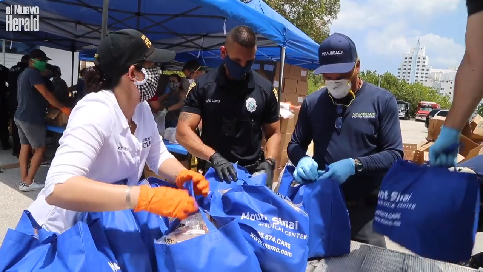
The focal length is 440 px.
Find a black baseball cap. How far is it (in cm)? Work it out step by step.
Pixel: (127, 52)
Edge pixels: (94, 55), (174, 51)
Apparent size = √((174 - 94)² + (55 - 51)²) = 80 px
Actual size ≈ 29.1 cm
Depth = focal length × actual size / apparent size = 440 × 29.1 / 80 = 160.1 cm
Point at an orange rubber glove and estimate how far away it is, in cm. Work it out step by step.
Pixel: (166, 201)
Edge pixels: (138, 198), (197, 207)
Apparent size = √((197 - 138)² + (207 - 198)²) = 60 px
Actual size ≈ 18.9 cm
Depth = focal length × actual size / apparent size = 440 × 18.9 / 60 = 138.6 cm
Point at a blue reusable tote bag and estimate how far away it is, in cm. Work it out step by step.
Pixel: (208, 251)
Edge pixels: (156, 252), (251, 251)
Apparent size = √((251 - 156)² + (252 - 251)²) = 95 px
Actual size ≈ 27.6 cm
Depth = focal length × actual size / apparent size = 440 × 27.6 / 95 = 127.8 cm
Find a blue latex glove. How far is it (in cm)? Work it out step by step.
Pixel: (445, 148)
Edge pixels: (438, 166), (453, 128)
Apparent size = √((453 - 438)² + (166 - 128)²) = 41 px
Actual size ≈ 14.3 cm
Depth = focal length × actual size / apparent size = 440 × 14.3 / 41 = 153.5 cm
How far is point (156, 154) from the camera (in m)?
1.91
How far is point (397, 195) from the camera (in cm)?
157.8
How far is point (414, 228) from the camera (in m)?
1.51
